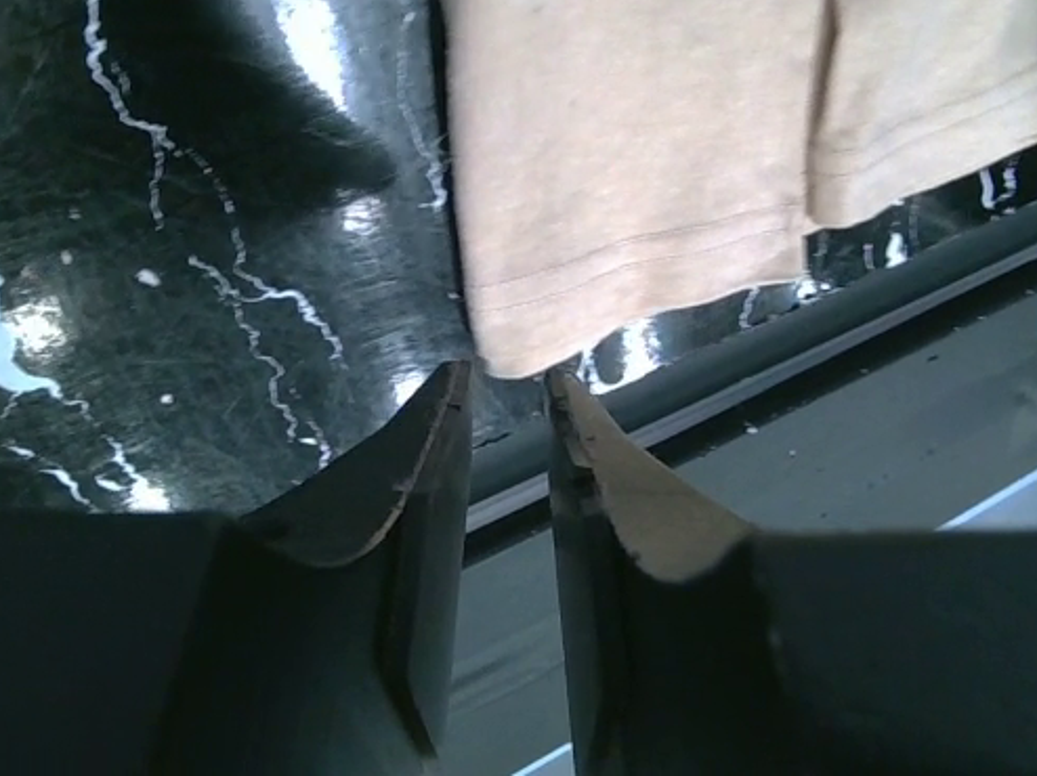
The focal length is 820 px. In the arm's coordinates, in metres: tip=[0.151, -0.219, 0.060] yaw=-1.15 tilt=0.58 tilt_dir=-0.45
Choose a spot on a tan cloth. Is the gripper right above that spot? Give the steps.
Tan cloth: pixel (754, 1)
Spot straight below the gripper: (409, 266)
Gap right in the picture ~ 0.086 m
Gap up in the picture ~ 0.055 m
Picture right, in the arm's axes = (cos(yaw), sin(yaw)) = (cos(-1.15), sin(-1.15)) = (0.408, -0.913)
Picture up, in the arm's axes = (-sin(yaw), cos(yaw)) = (0.913, 0.408)
Move = gap right * picture right + gap up * picture up = 0.086 * (0.408, -0.913) + 0.055 * (0.913, 0.408) = (0.085, -0.056) m
New position = tip + move = (0.151, -0.219) + (0.085, -0.056) = (0.236, -0.275) m
Length of the move = sqrt(0.085**2 + (-0.056)**2) = 0.102 m
Lined up (within 0.02 m)? 0.102 >= 0.02, so no
